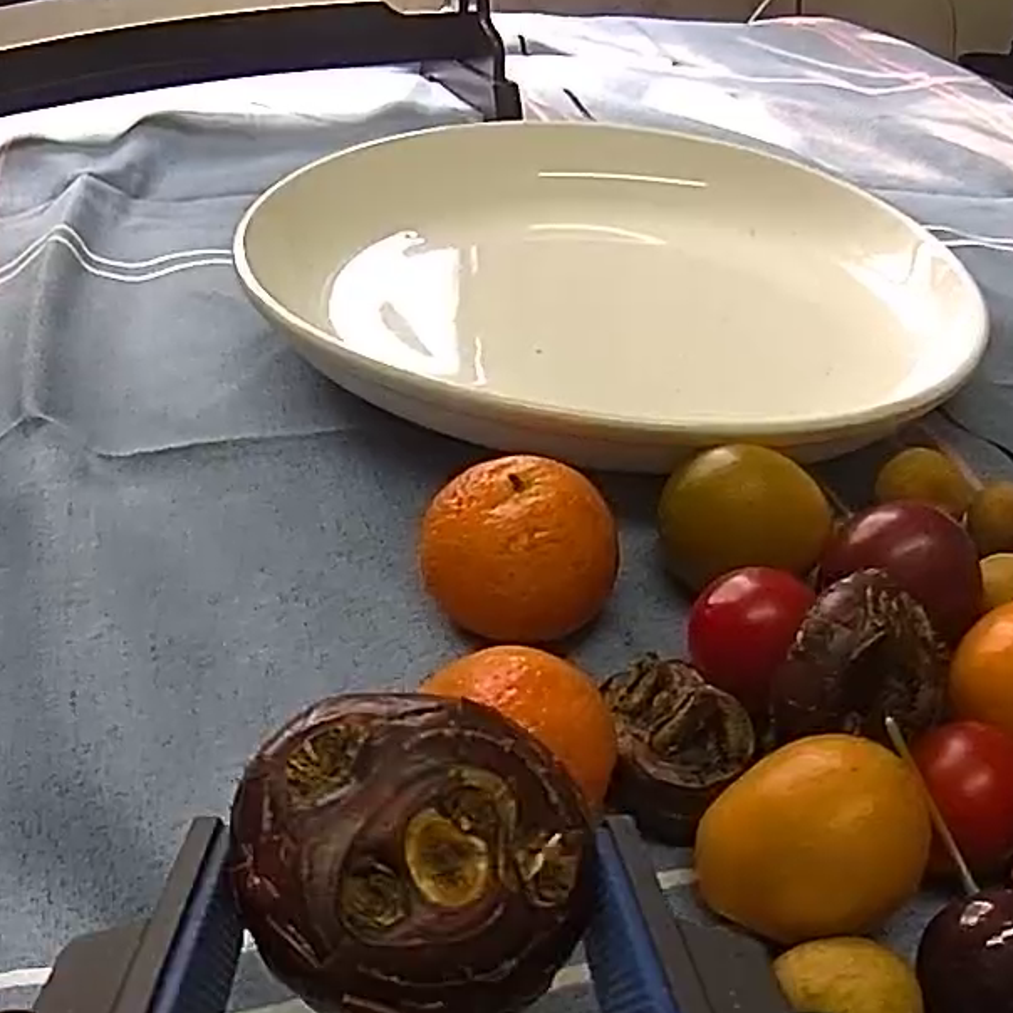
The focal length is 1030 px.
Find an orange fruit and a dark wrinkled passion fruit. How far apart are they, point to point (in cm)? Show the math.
Orange fruit: pixel (519, 540), depth ~ 21.6 cm
Dark wrinkled passion fruit: pixel (406, 836), depth ~ 10.7 cm
Gap in the image plane ~ 4.3 cm
Depth gap = 21.6 - 10.7 = 10.9 cm
Straight-line distance = sqrt(gap in the image plane**2 + depth gap**2) = sqrt(4.3**2 + 10.9**2) = 11.7 cm
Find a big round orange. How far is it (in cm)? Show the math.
Position in the image: (537, 691)
Edge pixels: (465, 655), (616, 758)
Apparent size = sqrt((616 - 465)**2 + (758 - 655)**2) = 183 px
Actual size ~ 3.2 cm
Distance from the camera = focal length * actual size / apparent size = 1030 * 3.2 / 183 = 18.0 cm
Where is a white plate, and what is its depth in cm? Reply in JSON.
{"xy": [602, 297], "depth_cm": 35.3}
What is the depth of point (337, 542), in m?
0.258
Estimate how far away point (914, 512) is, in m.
0.212
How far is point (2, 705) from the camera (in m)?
0.214
